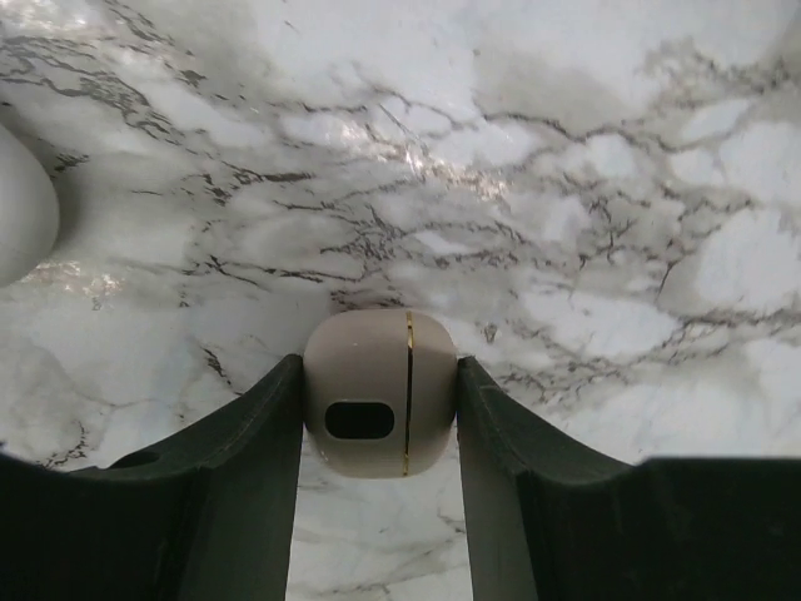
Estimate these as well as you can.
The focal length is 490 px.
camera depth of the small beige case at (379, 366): 13 cm
